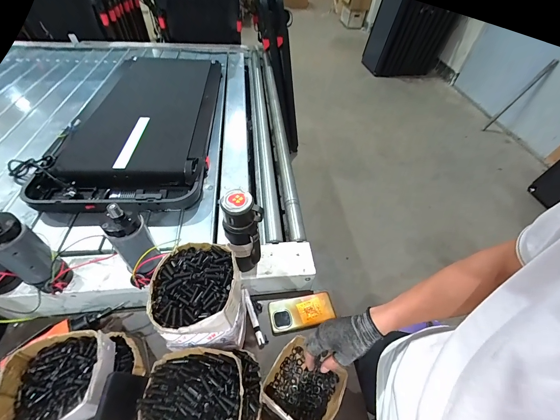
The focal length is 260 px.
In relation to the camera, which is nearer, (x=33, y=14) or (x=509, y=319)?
(x=509, y=319)

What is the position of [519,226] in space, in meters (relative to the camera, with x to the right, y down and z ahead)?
(1.963, 0.131, 2.146)

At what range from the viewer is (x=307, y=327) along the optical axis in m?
0.647

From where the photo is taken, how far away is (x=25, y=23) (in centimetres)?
144.2

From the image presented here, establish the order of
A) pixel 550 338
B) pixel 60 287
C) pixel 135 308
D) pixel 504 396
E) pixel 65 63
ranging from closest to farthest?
pixel 550 338 → pixel 504 396 → pixel 60 287 → pixel 135 308 → pixel 65 63

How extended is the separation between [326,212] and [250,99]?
117.4 cm

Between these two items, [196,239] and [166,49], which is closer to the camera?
[196,239]

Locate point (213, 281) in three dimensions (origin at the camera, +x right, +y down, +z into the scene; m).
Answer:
(-0.115, 0.124, 0.455)

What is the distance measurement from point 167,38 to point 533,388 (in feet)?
6.646

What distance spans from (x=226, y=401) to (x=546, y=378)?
1.386 ft

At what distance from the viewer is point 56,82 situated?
4.331 ft

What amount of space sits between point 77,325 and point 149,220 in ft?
0.983

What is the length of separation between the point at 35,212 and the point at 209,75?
34.96 inches

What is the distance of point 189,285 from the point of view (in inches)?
17.68

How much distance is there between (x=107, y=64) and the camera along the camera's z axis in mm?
1394

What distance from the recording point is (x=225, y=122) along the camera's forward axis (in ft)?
3.725

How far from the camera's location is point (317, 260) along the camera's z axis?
1558 mm

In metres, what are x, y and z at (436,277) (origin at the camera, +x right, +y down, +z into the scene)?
(0.263, 0.113, 0.441)

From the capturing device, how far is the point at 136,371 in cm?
51.7

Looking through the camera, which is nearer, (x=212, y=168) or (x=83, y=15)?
(x=212, y=168)

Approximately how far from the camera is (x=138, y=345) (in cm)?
56.1

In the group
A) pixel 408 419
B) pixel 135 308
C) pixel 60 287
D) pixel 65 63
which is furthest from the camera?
pixel 65 63

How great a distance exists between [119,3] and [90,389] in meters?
1.962
